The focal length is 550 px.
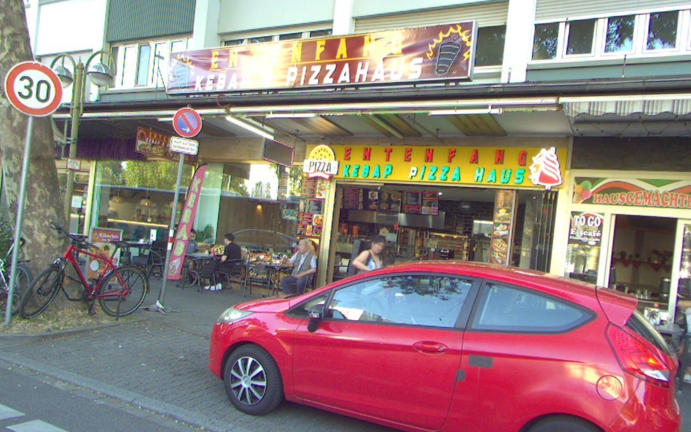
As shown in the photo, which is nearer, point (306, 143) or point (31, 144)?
point (31, 144)

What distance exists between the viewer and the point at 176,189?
71.6 feet

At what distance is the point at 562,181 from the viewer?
9.05 metres

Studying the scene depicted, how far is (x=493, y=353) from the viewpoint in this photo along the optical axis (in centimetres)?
373

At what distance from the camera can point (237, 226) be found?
44.6 feet

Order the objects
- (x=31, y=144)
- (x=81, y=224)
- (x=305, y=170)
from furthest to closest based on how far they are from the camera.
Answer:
(x=81, y=224), (x=305, y=170), (x=31, y=144)

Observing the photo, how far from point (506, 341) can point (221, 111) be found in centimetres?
741

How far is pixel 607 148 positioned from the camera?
8886 mm

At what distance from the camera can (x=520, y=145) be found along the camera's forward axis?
9.51 m

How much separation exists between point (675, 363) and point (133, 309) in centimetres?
627

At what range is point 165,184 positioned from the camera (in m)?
21.1

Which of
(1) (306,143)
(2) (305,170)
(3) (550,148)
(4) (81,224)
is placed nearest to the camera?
(3) (550,148)

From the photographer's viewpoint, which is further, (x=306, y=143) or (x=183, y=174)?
(x=183, y=174)

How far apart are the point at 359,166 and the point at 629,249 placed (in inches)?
277

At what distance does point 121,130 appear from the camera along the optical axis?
43.9 feet

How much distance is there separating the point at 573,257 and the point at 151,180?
1646 centimetres

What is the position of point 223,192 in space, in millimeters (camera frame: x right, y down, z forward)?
(-2917, -537, 12981)

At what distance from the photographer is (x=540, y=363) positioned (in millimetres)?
3642

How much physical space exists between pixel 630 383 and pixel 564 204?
6.01 meters

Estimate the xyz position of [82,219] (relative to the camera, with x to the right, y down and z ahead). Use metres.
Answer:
(-8.06, 0.10, 16.52)

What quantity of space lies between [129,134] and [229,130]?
11.1 feet

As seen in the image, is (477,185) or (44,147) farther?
(477,185)

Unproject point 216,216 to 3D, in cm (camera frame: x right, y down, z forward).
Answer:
(-307, 1, 1296)
